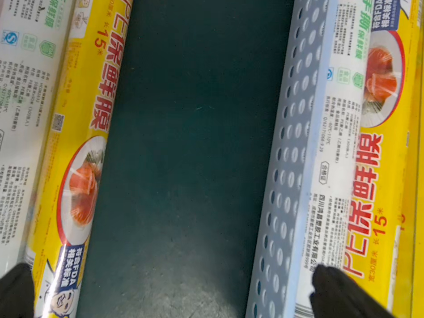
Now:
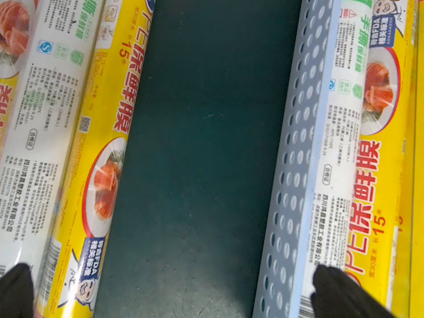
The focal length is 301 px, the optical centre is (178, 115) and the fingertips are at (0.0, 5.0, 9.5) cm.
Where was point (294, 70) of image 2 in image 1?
[289, 58]
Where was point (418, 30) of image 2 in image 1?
out of view
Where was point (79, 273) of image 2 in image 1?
[55, 285]
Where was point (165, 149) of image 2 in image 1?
[149, 146]
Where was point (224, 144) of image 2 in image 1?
[213, 140]
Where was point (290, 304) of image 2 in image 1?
[283, 314]
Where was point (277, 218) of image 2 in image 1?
[270, 219]
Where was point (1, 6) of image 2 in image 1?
out of view
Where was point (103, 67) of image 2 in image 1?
[77, 58]
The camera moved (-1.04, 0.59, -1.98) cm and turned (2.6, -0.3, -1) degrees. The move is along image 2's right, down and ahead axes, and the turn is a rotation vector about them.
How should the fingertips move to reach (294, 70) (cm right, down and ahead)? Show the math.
Same point in image 1: (289, 58)
Lens distortion: small
With the camera's turn undone = (289, 58) rotated by (-2.6, 0.3, 1) degrees = (291, 74)
Shift in y = 74 - 70 = 4 px, too small to triangulate
Estimated depth ~ 25.7 cm
Right of the camera ~ 9.9 cm
Down from the camera ~ -3.5 cm
Offset = (right, down, depth) - fingertips = (9.9, -3.5, 25.7) - (0.0, 5.0, 9.5) = (9.9, -8.5, 16.2) cm
Between the fingers? no
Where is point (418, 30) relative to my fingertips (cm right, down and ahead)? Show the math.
Same point in image 1: out of view, so can't triangulate
Estimated depth ~ 23.9 cm
Right of the camera ~ 19.2 cm
Down from the camera ~ -6.3 cm
Offset = (right, down, depth) - fingertips = (19.2, -6.3, 23.9) - (0.0, 5.0, 9.5) = (19.2, -11.3, 14.4) cm
Between the fingers? no
